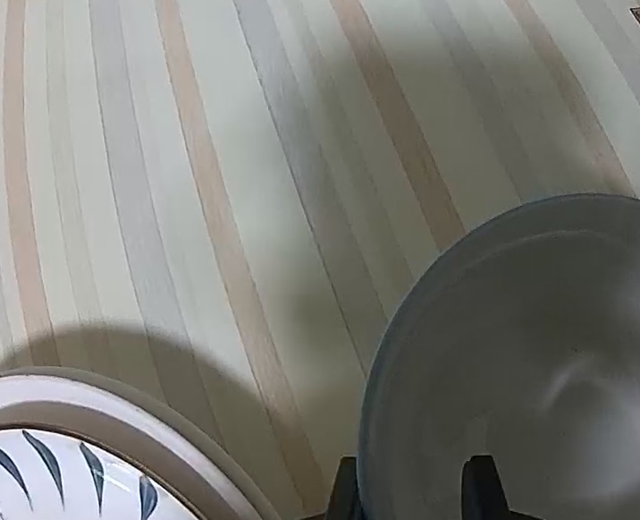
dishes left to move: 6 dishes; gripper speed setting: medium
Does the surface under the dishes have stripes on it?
Yes, it has stripes running across it.
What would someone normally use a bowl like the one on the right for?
A bowl like that is normally used for holding or serving food.
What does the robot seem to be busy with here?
Handling a bowl
Quick one: depth of point [197, 430]? (Unit: centimetres)
20.5 cm
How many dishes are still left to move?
There are 6 dishes left to move.
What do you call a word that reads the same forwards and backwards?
A palindrome
What's the depth to point [169, 133]? (Unit: centimetres)
25.3 cm
